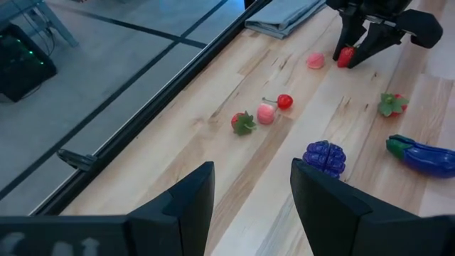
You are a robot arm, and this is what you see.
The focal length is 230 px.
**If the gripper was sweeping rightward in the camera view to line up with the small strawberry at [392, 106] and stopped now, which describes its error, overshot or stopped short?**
stopped short

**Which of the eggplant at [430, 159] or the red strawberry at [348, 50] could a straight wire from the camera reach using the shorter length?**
the eggplant

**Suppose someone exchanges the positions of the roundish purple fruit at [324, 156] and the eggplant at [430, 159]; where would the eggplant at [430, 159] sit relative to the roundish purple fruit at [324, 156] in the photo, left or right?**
left

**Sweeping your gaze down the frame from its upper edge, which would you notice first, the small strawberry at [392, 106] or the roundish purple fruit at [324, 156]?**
the small strawberry

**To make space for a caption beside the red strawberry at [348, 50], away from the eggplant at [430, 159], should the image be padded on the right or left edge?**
left

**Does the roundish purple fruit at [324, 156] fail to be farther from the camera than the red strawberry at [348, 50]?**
yes

